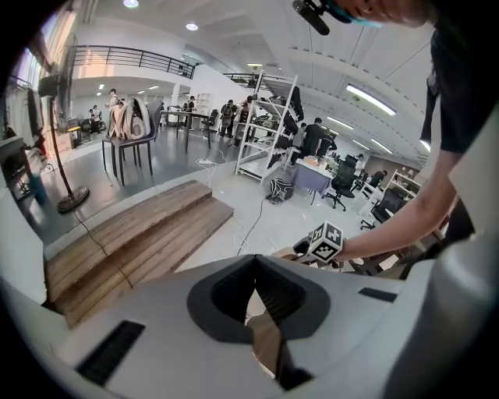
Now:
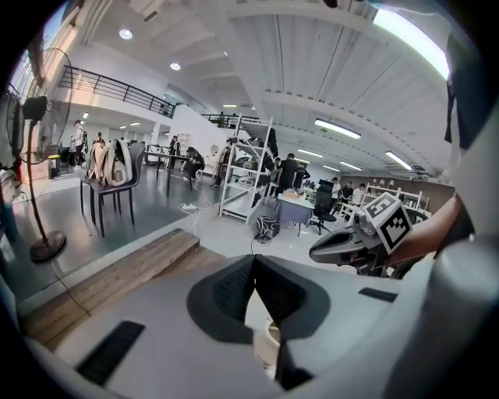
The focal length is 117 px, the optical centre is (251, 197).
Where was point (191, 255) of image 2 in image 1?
[202, 204]
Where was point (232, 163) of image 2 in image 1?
[251, 121]
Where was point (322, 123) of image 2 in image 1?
[354, 90]
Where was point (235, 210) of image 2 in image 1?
[251, 169]
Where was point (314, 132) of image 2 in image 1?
[346, 99]
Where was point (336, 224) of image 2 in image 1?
[353, 203]
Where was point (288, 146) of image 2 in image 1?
[316, 112]
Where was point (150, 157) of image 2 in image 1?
[170, 117]
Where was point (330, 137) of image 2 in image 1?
[363, 108]
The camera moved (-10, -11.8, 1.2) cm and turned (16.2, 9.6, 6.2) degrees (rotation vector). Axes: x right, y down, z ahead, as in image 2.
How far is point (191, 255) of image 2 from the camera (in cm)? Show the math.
Match in image 1: (202, 204)
Lens distortion: too large to triangulate
Estimated depth ≈ 108.1 cm
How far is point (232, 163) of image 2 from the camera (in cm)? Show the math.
Match in image 1: (251, 121)
Lens distortion: too large to triangulate
Estimated depth ≈ 220.2 cm
